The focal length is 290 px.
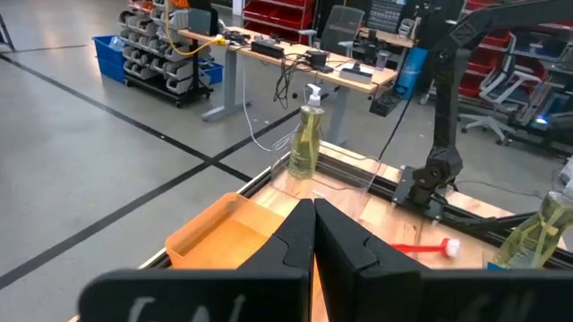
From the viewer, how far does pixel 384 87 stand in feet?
6.96

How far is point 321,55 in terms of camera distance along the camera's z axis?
2.11m

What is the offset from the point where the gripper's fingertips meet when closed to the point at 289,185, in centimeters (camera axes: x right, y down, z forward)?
(-0.8, 3.9, 65.1)

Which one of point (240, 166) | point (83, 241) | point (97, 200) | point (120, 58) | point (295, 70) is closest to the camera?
point (83, 241)

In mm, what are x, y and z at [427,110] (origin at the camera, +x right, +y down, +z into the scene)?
(1940, -744, 4034)

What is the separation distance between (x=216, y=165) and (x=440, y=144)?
1829 millimetres

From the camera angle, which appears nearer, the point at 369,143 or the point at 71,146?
the point at 71,146

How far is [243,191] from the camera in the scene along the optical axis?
0.70 metres

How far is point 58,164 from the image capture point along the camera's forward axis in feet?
6.57

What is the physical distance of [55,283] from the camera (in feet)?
4.31

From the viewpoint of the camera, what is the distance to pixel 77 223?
160.6 cm

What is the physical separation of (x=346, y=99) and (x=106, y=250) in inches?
79.04

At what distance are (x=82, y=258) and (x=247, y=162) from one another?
124.9 cm

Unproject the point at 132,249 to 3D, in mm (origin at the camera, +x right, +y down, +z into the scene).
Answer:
(-832, 454, 1525)

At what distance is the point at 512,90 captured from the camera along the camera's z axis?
3457 mm

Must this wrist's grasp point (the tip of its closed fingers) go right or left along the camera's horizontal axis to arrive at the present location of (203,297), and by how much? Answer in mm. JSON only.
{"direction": "left", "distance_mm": 20}

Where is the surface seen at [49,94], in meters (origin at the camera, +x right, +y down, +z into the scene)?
(-2.368, -0.686, 2.836)

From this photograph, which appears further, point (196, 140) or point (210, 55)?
point (210, 55)

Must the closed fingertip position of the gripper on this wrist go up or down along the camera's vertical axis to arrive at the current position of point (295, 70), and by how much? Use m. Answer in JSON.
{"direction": "up", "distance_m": 0.688}

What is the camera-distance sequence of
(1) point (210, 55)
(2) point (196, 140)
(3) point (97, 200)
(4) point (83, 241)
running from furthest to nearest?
(1) point (210, 55) → (2) point (196, 140) → (3) point (97, 200) → (4) point (83, 241)

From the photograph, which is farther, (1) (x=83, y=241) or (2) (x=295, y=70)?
(2) (x=295, y=70)

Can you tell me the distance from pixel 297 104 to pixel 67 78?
8.597 ft

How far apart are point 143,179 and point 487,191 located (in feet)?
9.21

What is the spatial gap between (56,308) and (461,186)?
286.7 cm

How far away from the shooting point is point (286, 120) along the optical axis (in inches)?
122.28

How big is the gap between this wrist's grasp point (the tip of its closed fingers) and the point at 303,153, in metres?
0.63

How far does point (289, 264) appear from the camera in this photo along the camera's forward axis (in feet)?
0.20
